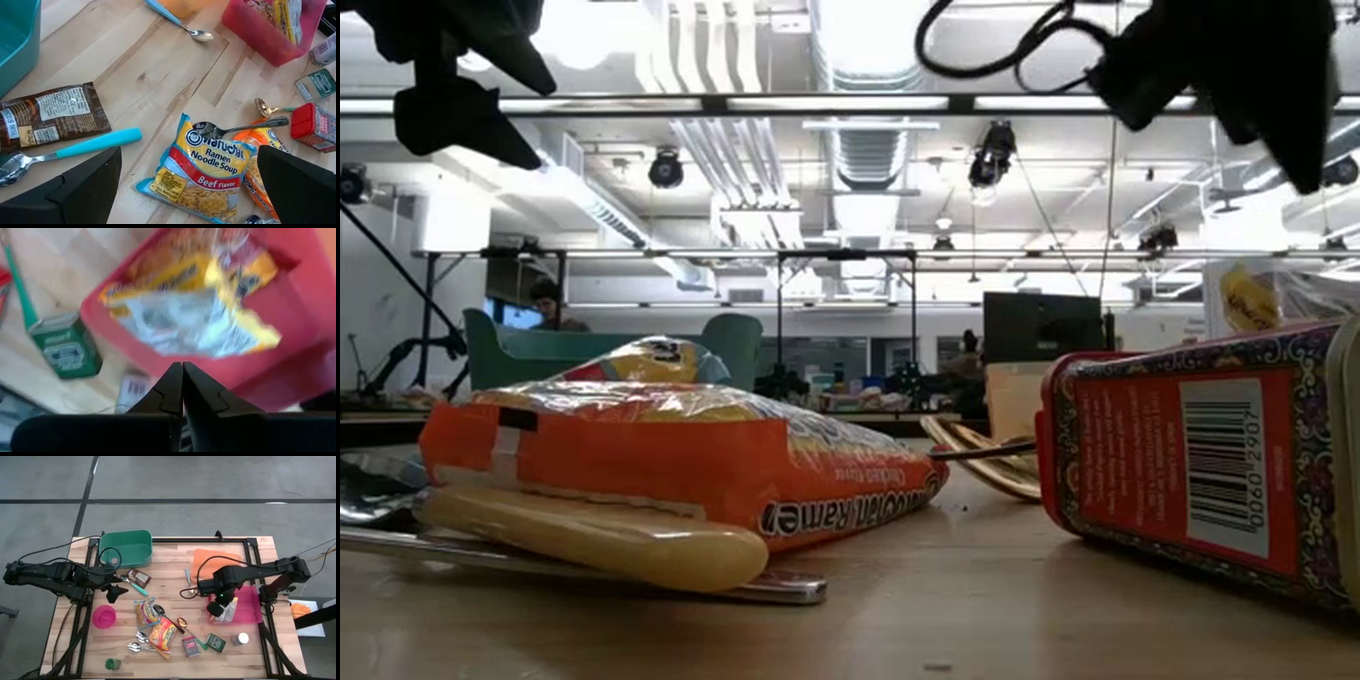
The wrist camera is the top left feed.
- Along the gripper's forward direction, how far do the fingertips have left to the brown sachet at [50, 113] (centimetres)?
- 16.2 centimetres
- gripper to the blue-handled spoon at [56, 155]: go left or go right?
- left
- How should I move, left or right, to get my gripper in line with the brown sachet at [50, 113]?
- left
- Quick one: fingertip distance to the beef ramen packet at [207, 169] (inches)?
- 7.0 inches
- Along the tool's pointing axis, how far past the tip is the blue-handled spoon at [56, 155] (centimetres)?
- 13.5 centimetres
